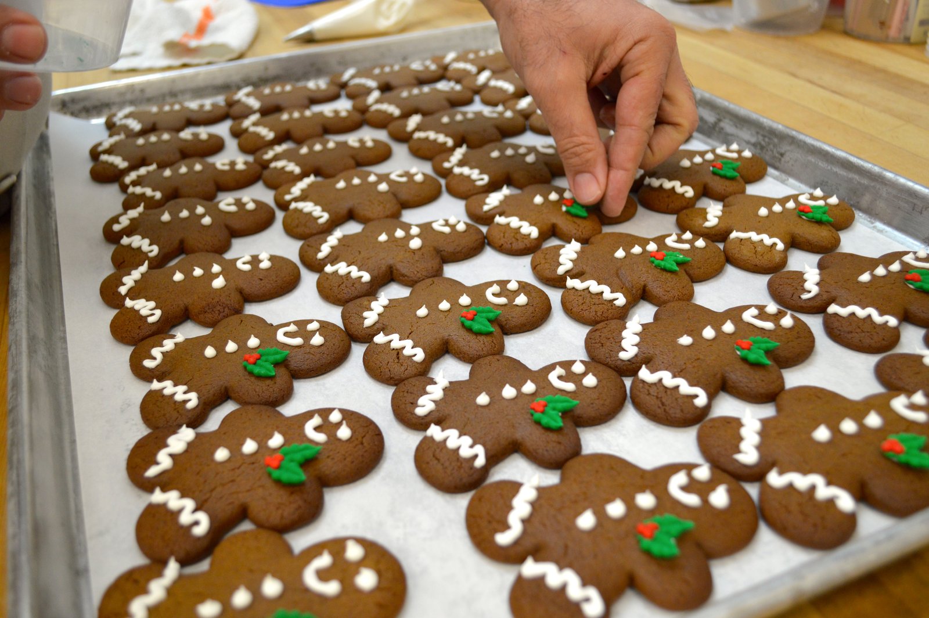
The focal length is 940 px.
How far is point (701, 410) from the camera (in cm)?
38.8
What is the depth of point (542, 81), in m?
0.49
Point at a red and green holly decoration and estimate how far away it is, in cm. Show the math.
Position in the image: (662, 535)
Edges: (639, 543), (693, 523)
Span in the image = sqrt((693 - 639)^2 + (543 - 523)^2) = 58 px
True span: about 2.1 cm
Distance from the camera = focal length * true span / span in the image = 940 * 2.1 / 58 = 34.0 cm
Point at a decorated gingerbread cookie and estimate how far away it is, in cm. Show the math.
Position in the image: (245, 476)
Edges: (141, 513), (379, 433)
Span in the image = sqrt((379 - 141)^2 + (513 - 433)^2) = 251 px
True span: about 9.9 cm
Distance from the camera = focal length * true span / span in the image = 940 * 9.9 / 251 = 37.1 cm
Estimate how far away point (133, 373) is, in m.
0.43
